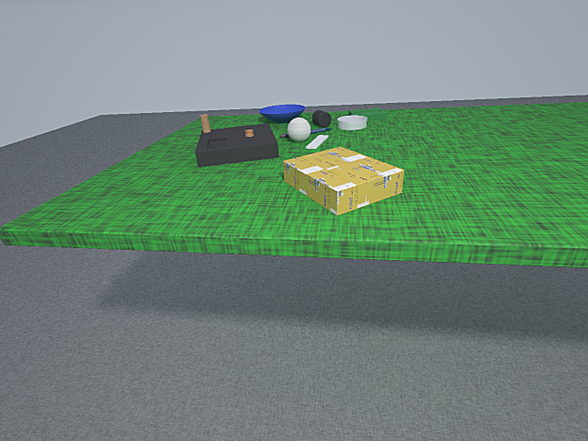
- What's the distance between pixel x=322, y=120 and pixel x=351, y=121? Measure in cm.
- 9.2 centimeters.
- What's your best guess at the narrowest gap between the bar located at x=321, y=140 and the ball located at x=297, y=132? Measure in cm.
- 1.4 centimeters.
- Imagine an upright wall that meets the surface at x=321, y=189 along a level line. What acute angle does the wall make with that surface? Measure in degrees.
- 0°.
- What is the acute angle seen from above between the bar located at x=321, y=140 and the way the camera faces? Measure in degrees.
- 24°.
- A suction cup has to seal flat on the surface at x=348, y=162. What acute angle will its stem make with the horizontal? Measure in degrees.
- 90°.
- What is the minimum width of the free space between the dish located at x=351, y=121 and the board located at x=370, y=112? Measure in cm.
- 1.3 centimeters.
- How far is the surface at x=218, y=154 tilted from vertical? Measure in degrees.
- 1°.
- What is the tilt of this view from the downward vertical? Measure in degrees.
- 61°.
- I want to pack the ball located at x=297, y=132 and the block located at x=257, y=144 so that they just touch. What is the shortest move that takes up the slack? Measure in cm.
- 3.6 centimeters.
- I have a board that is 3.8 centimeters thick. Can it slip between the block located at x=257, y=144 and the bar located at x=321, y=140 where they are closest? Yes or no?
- Yes.
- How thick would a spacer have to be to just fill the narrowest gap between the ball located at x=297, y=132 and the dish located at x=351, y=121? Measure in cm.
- 11.9 centimeters.
